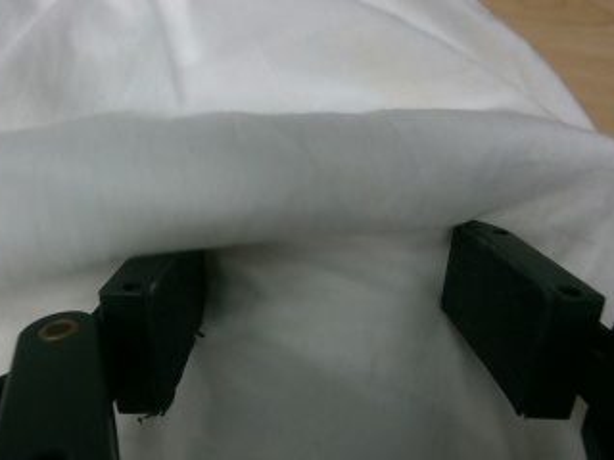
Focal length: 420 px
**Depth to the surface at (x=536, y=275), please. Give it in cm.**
about 8 centimetres

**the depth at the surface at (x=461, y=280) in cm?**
about 10 centimetres

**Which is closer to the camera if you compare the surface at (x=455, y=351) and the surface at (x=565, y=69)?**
the surface at (x=455, y=351)

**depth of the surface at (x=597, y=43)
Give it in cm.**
about 16 centimetres

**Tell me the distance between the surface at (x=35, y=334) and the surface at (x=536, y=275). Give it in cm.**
about 9 centimetres

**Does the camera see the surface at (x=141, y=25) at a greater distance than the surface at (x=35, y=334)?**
yep

